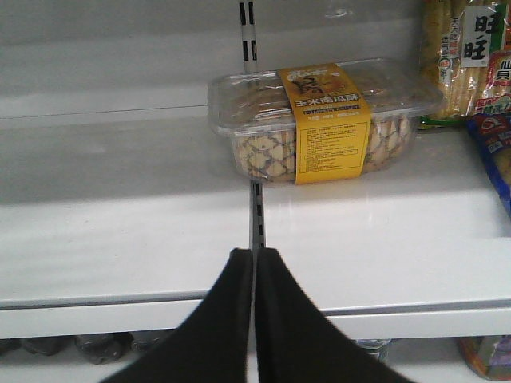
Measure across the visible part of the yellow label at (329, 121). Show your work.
True size ≈ 7.2 cm
Edge pixels: (296, 126), (370, 115)
Apparent size = √((370 - 296)² + (126 - 115)²) = 75 px
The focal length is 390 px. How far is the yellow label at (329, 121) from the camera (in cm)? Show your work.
Distance from the camera = focal length × true size / apparent size = 390 × 7.2 / 75 = 37.4 cm
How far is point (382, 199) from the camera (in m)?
0.403
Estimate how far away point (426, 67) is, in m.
0.503
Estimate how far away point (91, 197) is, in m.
0.460
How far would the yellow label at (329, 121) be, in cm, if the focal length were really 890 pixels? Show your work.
Distance from the camera = focal length × true size / apparent size = 890 × 7.2 / 75 = 85.4 cm
